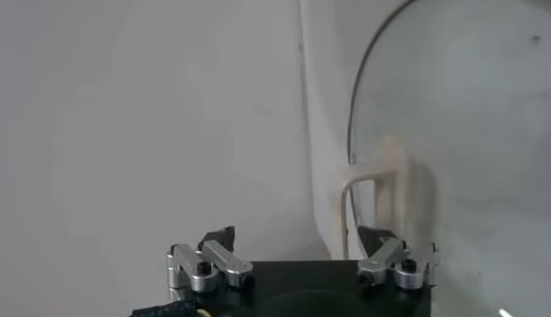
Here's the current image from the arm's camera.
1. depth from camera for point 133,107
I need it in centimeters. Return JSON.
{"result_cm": 51}
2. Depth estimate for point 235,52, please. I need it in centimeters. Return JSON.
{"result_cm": 50}
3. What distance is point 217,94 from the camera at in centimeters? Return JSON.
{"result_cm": 52}
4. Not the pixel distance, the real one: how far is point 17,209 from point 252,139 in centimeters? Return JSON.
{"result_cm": 42}
